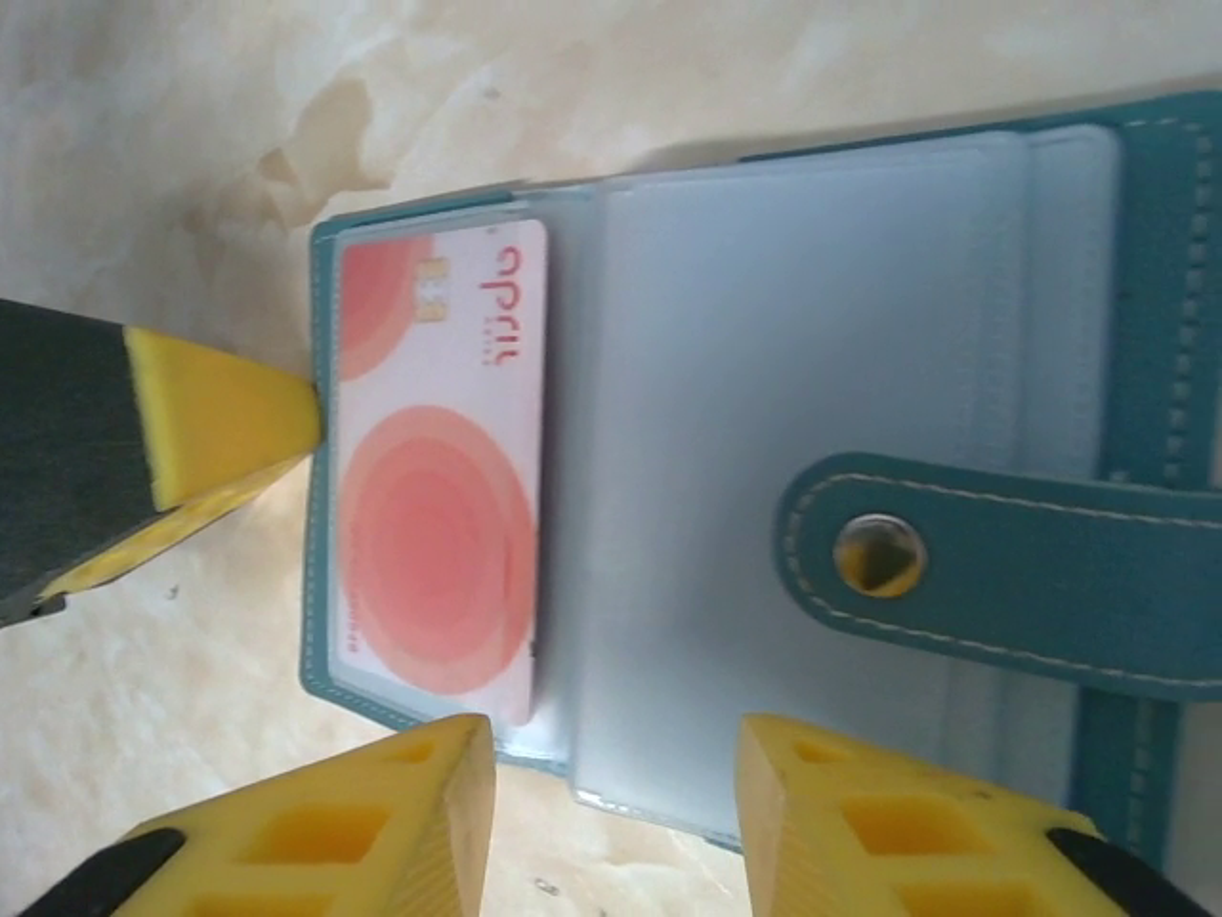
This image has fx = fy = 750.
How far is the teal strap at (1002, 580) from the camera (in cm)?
8.7
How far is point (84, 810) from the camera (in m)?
0.251
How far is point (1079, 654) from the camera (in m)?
0.082
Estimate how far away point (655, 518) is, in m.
0.113
